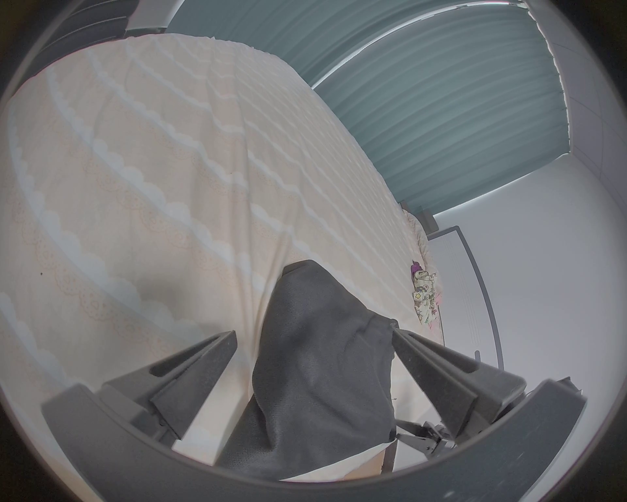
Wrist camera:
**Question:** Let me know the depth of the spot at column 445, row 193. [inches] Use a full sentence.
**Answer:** The spot at column 445, row 193 sits 59.4 inches from the camera.

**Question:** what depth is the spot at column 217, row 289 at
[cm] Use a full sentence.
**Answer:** From the lens, the spot at column 217, row 289 is about 12.6 centimetres away.

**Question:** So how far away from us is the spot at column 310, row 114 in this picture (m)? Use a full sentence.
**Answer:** Along the camera's viewing axis, the spot at column 310, row 114 is 0.501 metres out.

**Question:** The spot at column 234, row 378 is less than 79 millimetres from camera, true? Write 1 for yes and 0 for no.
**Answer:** 0

